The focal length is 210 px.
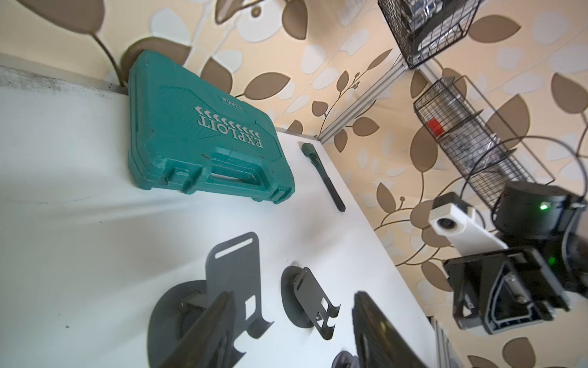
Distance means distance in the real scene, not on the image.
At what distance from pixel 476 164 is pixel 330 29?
1.536 ft

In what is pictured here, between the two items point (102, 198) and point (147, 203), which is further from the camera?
point (147, 203)

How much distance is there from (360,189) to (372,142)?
0.583 feet

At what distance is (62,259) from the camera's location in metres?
0.17

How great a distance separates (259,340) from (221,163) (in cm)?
21.6

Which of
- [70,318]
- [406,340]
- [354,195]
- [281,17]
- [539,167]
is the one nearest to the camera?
[70,318]

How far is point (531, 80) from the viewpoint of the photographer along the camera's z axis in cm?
56.9

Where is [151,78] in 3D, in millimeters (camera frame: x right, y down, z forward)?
(-177, -123, 260)

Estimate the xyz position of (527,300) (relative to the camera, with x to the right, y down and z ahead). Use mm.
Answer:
(262, 123, 233)

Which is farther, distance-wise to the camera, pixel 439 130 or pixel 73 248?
pixel 439 130

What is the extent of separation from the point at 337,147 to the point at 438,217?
62.0 centimetres

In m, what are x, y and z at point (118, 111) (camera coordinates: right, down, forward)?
(-0.225, -0.088, 0.269)

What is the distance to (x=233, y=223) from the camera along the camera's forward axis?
0.31m

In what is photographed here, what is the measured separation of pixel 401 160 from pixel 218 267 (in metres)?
0.76

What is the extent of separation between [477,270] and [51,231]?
46.4 centimetres

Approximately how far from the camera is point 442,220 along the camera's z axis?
297 millimetres

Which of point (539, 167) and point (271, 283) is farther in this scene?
point (539, 167)

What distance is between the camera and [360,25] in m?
0.47

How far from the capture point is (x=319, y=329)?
30.0cm

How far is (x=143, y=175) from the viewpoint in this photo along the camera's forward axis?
0.22 m

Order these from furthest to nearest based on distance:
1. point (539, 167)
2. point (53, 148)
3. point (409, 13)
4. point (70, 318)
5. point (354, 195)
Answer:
point (354, 195)
point (539, 167)
point (409, 13)
point (53, 148)
point (70, 318)

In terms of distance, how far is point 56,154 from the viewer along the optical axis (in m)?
0.20

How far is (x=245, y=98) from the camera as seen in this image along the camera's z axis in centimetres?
46.9
